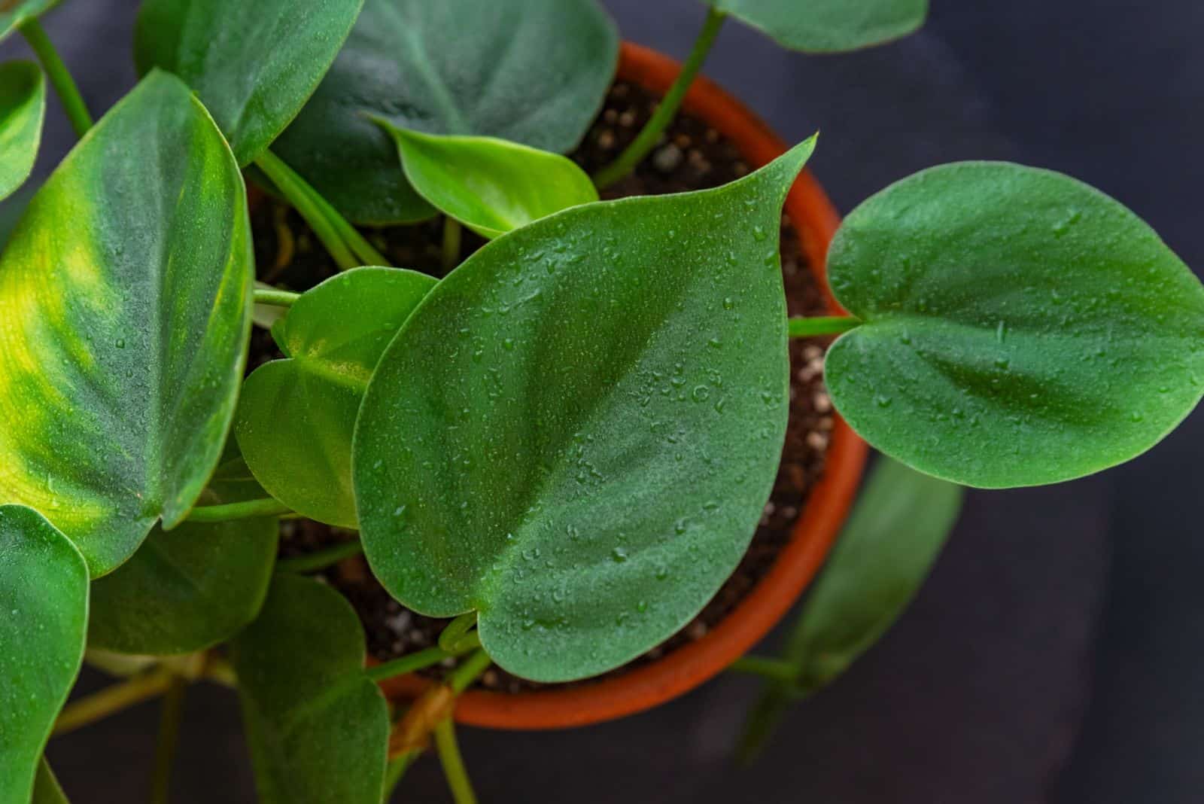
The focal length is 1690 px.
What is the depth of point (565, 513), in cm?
25.9
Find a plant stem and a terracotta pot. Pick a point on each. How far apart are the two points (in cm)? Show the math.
Plant stem: pixel (666, 106), depth ≈ 34.3 cm
Terracotta pot: pixel (806, 528), depth ≈ 36.0 cm
Gap in the image plane ≈ 9.2 cm
Depth gap = 36.0 - 34.3 = 1.7 cm
Total distance = √(gap in the image plane² + depth gap²) = √(9.2² + 1.7²) = 9.4 cm
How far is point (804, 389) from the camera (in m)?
0.371
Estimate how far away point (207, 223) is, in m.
0.256
